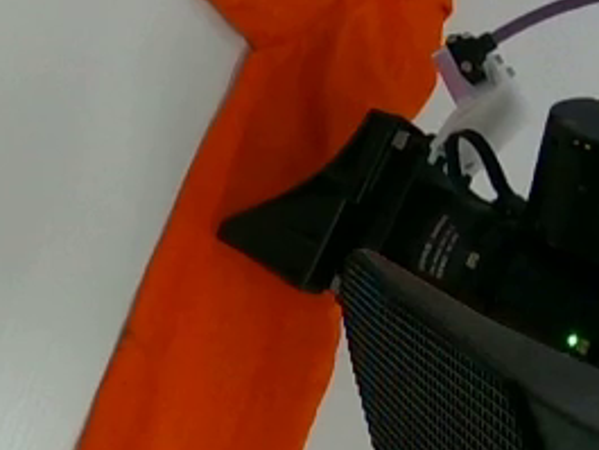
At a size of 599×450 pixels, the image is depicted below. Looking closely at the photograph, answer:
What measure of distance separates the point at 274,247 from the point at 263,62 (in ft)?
0.43

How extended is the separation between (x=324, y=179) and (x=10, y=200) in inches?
6.50

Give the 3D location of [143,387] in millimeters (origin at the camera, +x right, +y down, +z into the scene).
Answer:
(-87, 90, 492)

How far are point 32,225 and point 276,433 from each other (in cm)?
19.8

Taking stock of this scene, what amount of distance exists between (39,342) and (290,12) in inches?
10.18

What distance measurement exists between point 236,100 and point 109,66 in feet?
0.28

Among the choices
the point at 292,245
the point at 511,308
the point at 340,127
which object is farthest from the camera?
the point at 340,127

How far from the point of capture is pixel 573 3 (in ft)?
2.60

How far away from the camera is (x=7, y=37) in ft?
1.47

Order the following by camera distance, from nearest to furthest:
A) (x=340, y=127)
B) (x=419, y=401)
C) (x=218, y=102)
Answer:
(x=419, y=401)
(x=218, y=102)
(x=340, y=127)

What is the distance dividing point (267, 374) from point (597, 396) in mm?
457

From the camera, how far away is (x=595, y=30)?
0.82 metres

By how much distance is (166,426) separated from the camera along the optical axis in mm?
498

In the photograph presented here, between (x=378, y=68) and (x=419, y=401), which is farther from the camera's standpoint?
(x=378, y=68)

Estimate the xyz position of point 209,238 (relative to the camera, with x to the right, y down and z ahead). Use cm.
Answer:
(-5.4, 0.8, 52.4)

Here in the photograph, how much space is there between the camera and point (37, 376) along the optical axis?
45.4 centimetres

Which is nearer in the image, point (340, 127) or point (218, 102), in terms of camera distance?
point (218, 102)

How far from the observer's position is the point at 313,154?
0.57 m

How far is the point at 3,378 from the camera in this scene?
1.447 feet

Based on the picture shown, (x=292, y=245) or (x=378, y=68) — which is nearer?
(x=292, y=245)

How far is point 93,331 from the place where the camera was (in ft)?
1.56

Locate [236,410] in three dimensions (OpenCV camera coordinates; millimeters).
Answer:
(-38, 108, 530)

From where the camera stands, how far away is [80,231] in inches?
18.65
